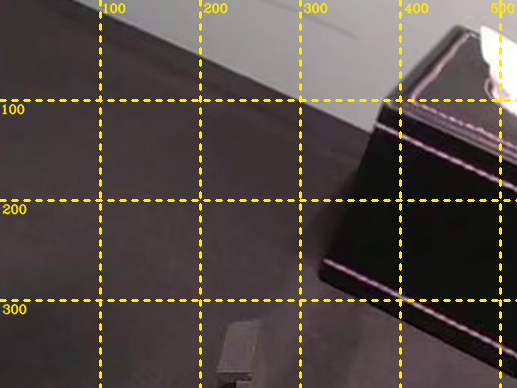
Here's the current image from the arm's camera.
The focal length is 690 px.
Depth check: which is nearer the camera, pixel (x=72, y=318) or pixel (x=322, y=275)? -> Pixel (x=72, y=318).
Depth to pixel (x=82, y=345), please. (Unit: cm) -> 26cm.
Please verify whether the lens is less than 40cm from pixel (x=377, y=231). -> Yes.
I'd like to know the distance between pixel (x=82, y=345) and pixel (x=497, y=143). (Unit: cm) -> 17cm.
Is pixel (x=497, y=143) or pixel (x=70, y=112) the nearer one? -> Pixel (x=497, y=143).
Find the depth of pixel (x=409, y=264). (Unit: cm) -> 29cm.
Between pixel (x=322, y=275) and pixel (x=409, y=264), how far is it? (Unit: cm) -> 4cm.
